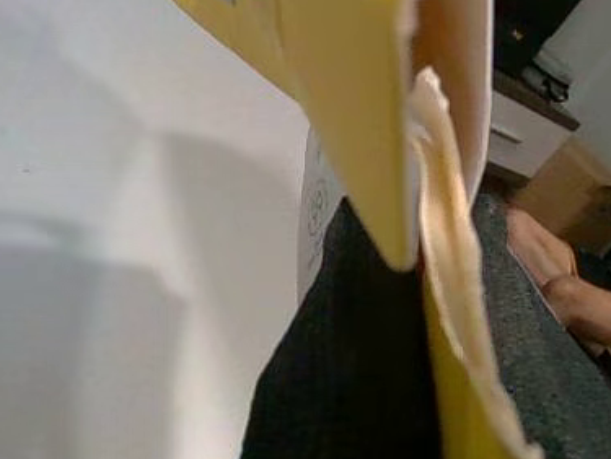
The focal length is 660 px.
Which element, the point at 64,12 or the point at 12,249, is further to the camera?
the point at 64,12

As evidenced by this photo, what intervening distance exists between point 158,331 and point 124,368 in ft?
0.071

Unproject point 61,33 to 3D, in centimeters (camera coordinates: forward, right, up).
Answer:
(36.1, -13.3, 10.7)

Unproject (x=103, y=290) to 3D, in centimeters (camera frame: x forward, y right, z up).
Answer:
(24.8, -7.3, -2.2)

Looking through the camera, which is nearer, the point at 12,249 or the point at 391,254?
the point at 391,254

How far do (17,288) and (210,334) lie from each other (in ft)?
0.228

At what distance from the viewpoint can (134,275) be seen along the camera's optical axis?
0.855ft

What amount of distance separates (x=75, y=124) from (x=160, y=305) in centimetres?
10.6

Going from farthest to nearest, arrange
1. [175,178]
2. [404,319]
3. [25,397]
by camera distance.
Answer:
[175,178], [25,397], [404,319]

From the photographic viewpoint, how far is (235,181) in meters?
0.346

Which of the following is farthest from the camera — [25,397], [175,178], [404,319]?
[175,178]

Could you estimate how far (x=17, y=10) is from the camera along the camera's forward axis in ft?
1.157

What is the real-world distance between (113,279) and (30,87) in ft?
0.381

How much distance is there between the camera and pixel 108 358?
0.749 feet

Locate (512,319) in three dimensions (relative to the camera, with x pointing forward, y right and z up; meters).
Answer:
(0.067, 0.021, -0.009)

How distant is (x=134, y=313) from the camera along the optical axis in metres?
0.248

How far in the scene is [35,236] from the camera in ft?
0.814

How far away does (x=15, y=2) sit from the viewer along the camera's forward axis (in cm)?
35.8

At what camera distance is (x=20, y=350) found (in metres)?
0.213

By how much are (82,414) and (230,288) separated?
87 mm

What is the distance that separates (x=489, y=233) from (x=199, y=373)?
184 millimetres

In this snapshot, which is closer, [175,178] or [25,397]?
[25,397]

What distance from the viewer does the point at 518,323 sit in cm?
6.7
